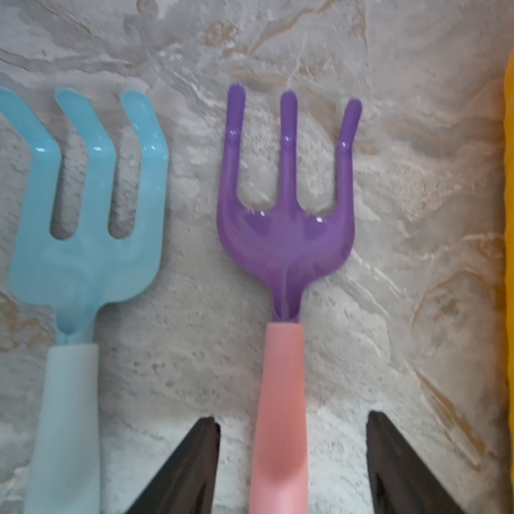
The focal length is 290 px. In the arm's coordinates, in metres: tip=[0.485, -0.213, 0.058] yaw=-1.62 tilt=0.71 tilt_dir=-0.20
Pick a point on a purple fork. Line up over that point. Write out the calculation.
Purple fork: pixel (291, 247)
Where the gripper would land: (285, 409)
Gap right in the image ≈ 0.004 m
Gap up in the image ≈ 0.066 m
Image right, in the arm's axes = (cos(yaw), sin(yaw)) = (cos(-1.62), sin(-1.62)) = (-0.049, -0.999)
Image up, in the arm's axes = (-sin(yaw), cos(yaw)) = (0.999, -0.049)
Move = gap right · image right + gap up · image up = 0.004 · (-0.049, -0.999) + 0.066 · (0.999, -0.049) = (0.066, -0.007) m
Goal = tip + move = (0.485, -0.213) + (0.066, -0.007) = (0.551, -0.220) m
Distance to move = √(0.066² + (-0.007)²) = 0.066 m
Lined up before the move (within 0.02 m)? 0.066 ≥ 0.02, so no
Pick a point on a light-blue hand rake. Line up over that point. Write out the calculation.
Light-blue hand rake: pixel (85, 272)
Where the gripper would land: (285, 409)
Gap right in the image ≈ -0.090 m
Gap up in the image ≈ 0.054 m
Image right, in the arm's axes = (cos(yaw), sin(yaw)) = (cos(-1.62), sin(-1.62)) = (-0.049, -0.999)
Image up, in the arm's axes = (-sin(yaw), cos(yaw)) = (0.999, -0.049)
Move = gap right · image right + gap up · image up = -0.090 · (-0.049, -0.999) + 0.054 · (0.999, -0.049) = (0.058, 0.087) m
Goal = tip + move = (0.485, -0.213) + (0.058, 0.087) = (0.543, -0.126) m
Distance to move = √(0.058² + 0.087²) = 0.105 m
Lined up before the move (within 0.02 m)? 0.105 ≥ 0.02, so no
